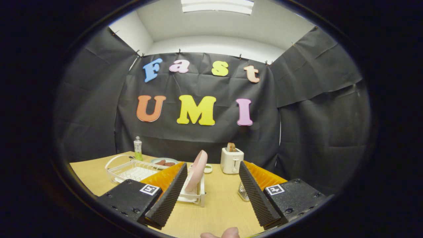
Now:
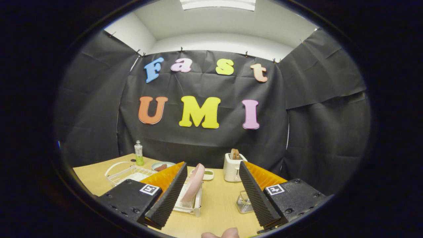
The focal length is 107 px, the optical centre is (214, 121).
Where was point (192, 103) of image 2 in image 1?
[189, 102]
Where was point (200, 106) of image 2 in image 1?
[197, 105]
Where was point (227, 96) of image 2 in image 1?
[222, 95]
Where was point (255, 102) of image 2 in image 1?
[248, 101]
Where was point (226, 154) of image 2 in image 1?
[223, 148]
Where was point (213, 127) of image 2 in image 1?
[210, 124]
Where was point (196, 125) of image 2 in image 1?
[193, 122]
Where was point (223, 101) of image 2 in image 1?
[219, 100]
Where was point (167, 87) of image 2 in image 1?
[165, 86]
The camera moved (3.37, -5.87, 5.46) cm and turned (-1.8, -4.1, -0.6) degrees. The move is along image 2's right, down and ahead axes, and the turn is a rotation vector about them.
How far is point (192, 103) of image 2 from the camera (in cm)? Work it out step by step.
In image 1: (189, 102)
Lens distortion: small
With the camera's turn undone = (189, 102) rotated by (1.8, 4.1, 0.6) degrees = (197, 99)
Parallax in x = 197 - 192 = 5 px, too small to triangulate
Depth by eye: about 91.0 cm
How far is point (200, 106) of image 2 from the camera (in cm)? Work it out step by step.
In image 1: (197, 105)
Lens distortion: small
With the camera's turn undone = (197, 105) rotated by (1.8, 4.1, 0.6) degrees = (205, 102)
Parallax in x = 205 - 200 = 5 px, too small to triangulate
Depth by eye: about 92.0 cm
